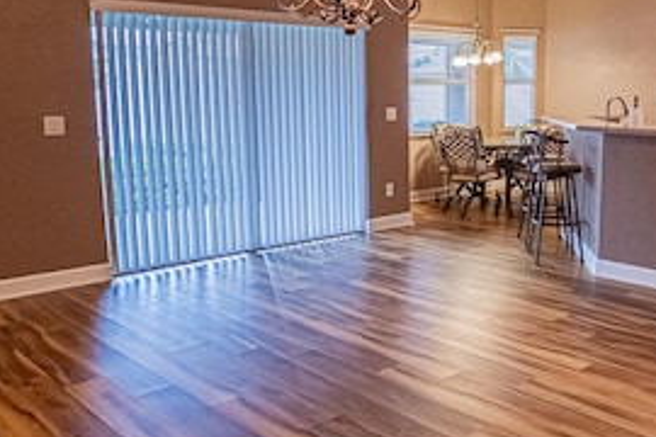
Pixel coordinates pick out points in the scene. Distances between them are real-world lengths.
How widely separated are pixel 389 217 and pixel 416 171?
76.3 inches

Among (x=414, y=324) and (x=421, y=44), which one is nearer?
(x=414, y=324)

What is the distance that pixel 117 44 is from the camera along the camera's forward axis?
517cm

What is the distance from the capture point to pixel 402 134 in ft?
22.3

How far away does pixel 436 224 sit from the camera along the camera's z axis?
705cm

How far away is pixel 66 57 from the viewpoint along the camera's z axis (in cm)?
497

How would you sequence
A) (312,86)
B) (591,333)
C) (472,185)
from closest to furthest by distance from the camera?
(591,333), (312,86), (472,185)

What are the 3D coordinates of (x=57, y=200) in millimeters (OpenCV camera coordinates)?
(-1801, -134, 5085)

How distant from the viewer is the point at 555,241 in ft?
20.0

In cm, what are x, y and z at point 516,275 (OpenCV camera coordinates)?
(139, 41, 500)

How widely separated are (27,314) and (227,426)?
215cm

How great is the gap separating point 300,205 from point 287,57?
1284 mm

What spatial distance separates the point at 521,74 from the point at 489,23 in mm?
802

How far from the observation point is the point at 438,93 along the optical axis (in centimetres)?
883

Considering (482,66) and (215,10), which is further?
(482,66)

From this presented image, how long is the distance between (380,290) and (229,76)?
7.11ft

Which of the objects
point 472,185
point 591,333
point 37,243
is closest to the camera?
point 591,333

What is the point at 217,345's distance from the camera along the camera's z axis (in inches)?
154

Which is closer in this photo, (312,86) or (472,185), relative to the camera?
(312,86)

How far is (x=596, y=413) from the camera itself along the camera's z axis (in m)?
2.86

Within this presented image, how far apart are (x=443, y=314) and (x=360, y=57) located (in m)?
2.97

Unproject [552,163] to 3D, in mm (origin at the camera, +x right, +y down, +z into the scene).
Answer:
(1845, -449, 5536)

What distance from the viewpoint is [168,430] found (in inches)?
117
